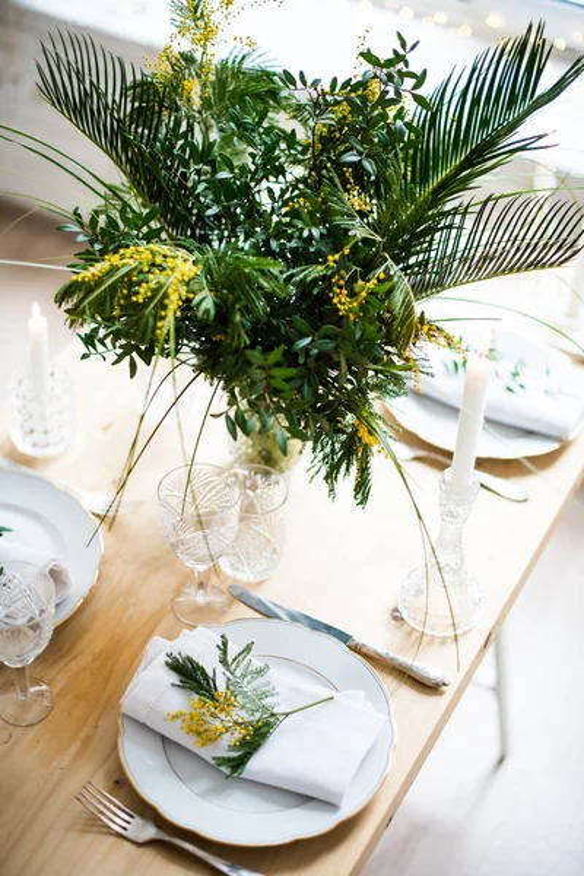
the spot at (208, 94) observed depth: 1.55 metres.
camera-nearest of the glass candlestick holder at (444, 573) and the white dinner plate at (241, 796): The white dinner plate.
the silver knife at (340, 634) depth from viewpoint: 1.51 metres.
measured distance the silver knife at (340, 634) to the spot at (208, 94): 0.55 metres.
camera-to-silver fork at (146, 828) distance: 1.33 metres.
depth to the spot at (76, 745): 1.40 metres.
